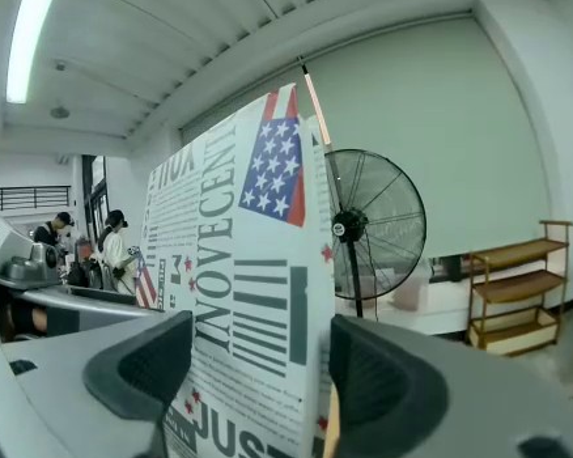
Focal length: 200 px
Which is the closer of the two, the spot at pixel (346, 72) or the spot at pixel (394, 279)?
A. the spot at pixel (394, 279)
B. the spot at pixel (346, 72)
A

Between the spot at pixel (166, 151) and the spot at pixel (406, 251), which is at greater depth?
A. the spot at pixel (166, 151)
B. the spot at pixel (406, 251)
A

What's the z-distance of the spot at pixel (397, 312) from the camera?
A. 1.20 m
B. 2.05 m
A

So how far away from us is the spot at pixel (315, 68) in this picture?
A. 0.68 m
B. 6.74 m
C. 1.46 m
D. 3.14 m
C

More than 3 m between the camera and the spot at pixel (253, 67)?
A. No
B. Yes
A

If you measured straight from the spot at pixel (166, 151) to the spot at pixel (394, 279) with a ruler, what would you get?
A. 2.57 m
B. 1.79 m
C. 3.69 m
A

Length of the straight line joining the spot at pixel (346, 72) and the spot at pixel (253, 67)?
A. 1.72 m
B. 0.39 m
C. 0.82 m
C

